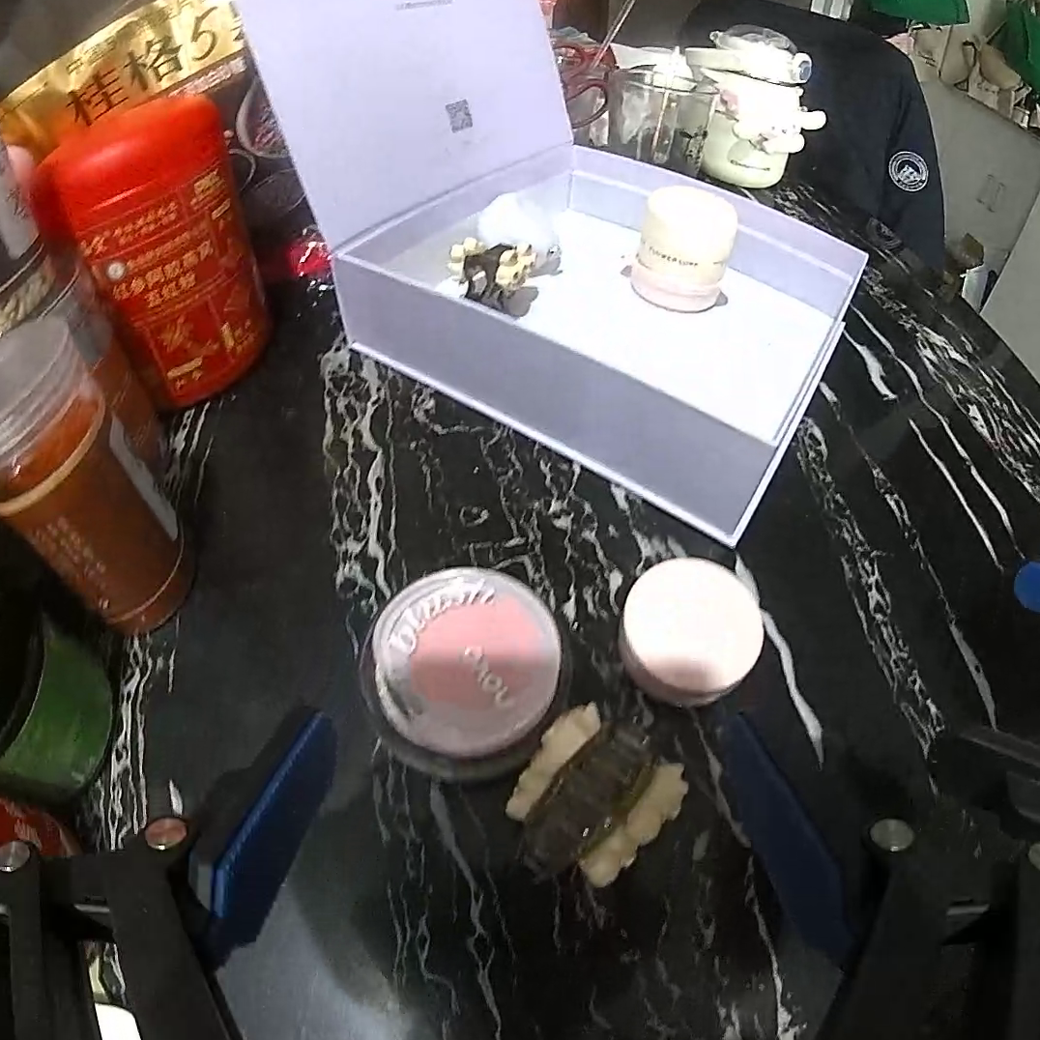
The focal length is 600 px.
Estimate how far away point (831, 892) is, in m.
0.07
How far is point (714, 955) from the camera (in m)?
0.15
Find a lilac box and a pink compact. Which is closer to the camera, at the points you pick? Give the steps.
Lilac box: pixel (402, 56), depth ≈ 23.0 cm
Pink compact: pixel (466, 671), depth ≈ 16.3 cm
Depths: 16.3 < 23.0
Closer: pink compact
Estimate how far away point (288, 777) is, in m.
0.09
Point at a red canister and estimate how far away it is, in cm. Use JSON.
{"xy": [139, 187], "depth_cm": 17.4}
